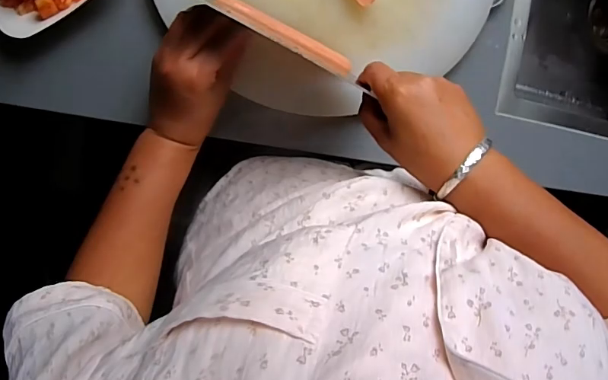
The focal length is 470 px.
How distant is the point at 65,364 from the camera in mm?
253

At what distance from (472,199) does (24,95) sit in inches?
18.88

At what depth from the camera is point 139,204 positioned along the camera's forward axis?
38.9 cm

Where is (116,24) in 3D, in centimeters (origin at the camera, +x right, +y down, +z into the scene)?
(-20.0, -17.3, 44.8)

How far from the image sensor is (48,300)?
12.11 inches

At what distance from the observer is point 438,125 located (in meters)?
0.338

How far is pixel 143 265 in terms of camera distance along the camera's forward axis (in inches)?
15.01

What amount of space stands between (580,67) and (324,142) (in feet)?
1.688

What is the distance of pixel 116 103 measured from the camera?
481 mm

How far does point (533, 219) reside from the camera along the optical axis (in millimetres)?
321

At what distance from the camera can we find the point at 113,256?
1.208ft

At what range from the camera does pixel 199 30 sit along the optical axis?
1.247 feet

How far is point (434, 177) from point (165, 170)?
0.230 metres

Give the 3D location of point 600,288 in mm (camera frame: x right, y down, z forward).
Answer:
(221, 79, 296)

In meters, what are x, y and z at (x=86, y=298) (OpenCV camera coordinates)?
(-0.159, 0.082, 0.313)

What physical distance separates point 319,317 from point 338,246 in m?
0.053
